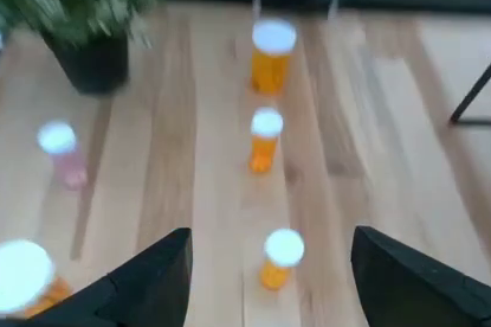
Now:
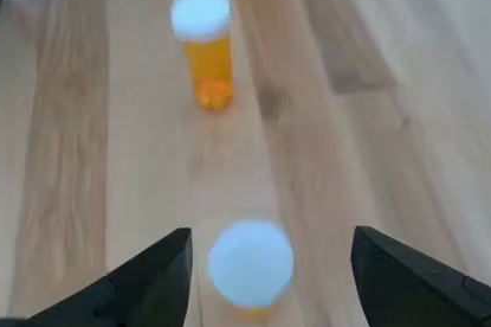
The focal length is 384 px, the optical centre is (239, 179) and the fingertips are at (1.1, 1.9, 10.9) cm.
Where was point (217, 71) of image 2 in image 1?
[267, 153]
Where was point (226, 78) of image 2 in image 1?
[270, 156]
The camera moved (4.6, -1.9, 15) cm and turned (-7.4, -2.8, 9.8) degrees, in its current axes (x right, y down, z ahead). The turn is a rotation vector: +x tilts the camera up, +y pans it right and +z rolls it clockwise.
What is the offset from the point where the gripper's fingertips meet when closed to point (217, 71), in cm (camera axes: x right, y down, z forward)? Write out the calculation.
In image 1: (267, 153)
Lens distortion: small
With the camera's turn undone = (267, 153) rotated by (7.4, 2.8, -9.8) degrees = (277, 96)
Disparity in x = 277 - 217 = 60 px
Pixels from centre = 277 - 239 = 38 px
Depth = (focal length * move right - pixels from centre * move ahead) / disparity = (384 * 4.6 - 38 * 15) / 60 = (1766.4 - 570) / 60 = 1196.4 / 60 = 19.9 cm
Right of the camera = (x - centre x) * depth / focal length = (217 - 239) * 19.9 / 384 = -1.1 cm
Down from the camera = (y - centre y) * depth / focal length = (71 - 179) * 19.9 / 384 = -5.6 cm
From the fingertips = (right, down, depth) - fingertips = (-1.1, -5.6, 19.9) - (1.1, 1.9, 10.9) = (-2.2, -7.5, 9.0) cm
Between the fingers? no
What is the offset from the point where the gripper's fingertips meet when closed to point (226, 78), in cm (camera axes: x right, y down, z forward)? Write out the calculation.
In image 1: (270, 156)
Lens distortion: small
With the camera's turn undone = (270, 156) rotated by (7.4, 2.8, -9.8) degrees = (281, 99)
Disparity in x = 281 - 226 = 55 px
Pixels from centre = 281 - 239 = 42 px
Depth = (focal length * move right - pixels from centre * move ahead) / disparity = (384 * 4.6 - 42 * 15) / 55 = (1766.4 - 630) / 55 = 1136.4 / 55 = 20.7 cm
Right of the camera = (x - centre x) * depth / focal length = (226 - 239) * 20.7 / 384 = -0.7 cm
Down from the camera = (y - centre y) * depth / focal length = (78 - 179) * 20.7 / 384 = -5.4 cm
From the fingertips = (right, down, depth) - fingertips = (-0.7, -5.4, 20.7) - (1.1, 1.9, 10.9) = (-1.8, -7.3, 9.8) cm
Between the fingers? no
